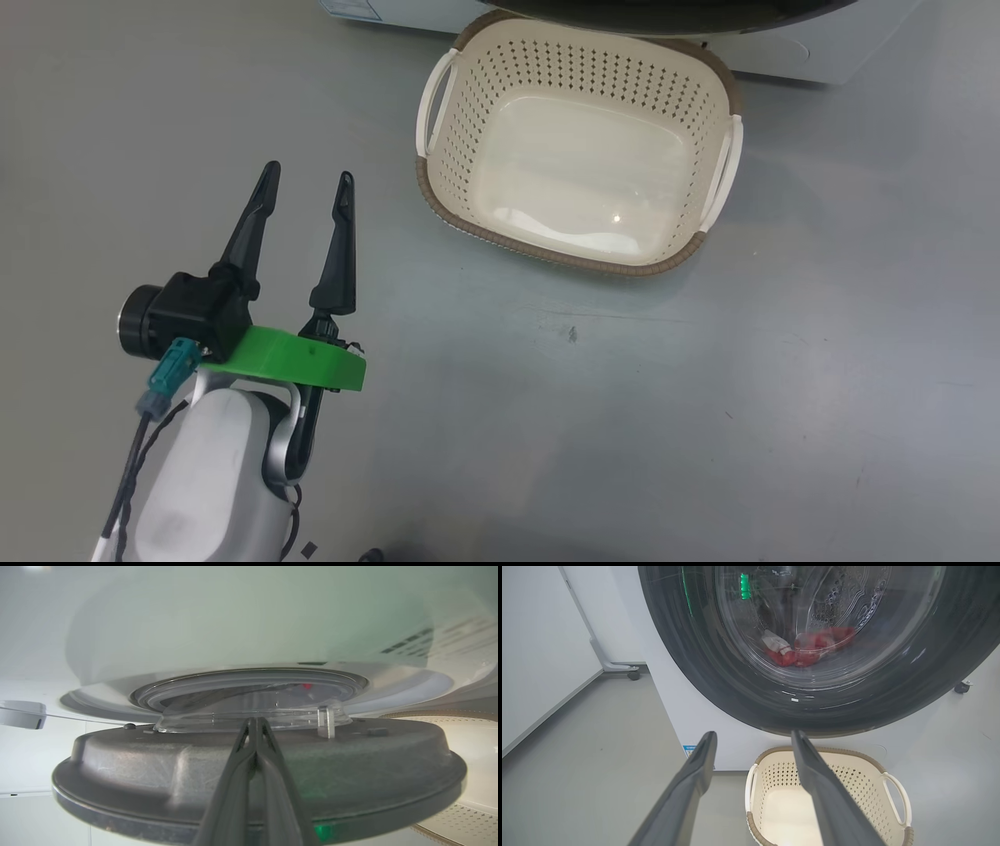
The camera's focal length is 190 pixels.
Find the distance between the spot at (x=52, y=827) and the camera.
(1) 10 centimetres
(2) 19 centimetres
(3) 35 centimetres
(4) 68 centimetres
4
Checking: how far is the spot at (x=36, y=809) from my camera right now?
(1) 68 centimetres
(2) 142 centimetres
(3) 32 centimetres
1
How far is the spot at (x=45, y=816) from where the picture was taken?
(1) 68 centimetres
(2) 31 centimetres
1
